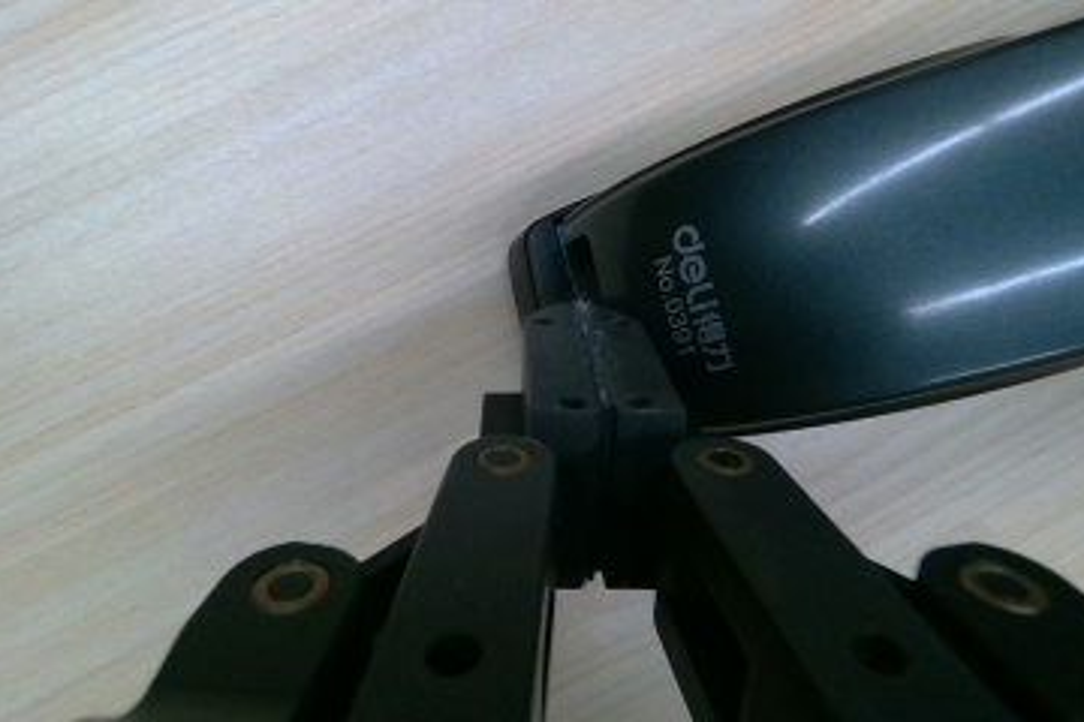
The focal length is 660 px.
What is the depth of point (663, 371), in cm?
8.9
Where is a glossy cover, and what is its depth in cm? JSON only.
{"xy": [892, 251], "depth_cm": 8.1}
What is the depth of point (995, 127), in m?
0.076
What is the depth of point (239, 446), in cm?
13.0
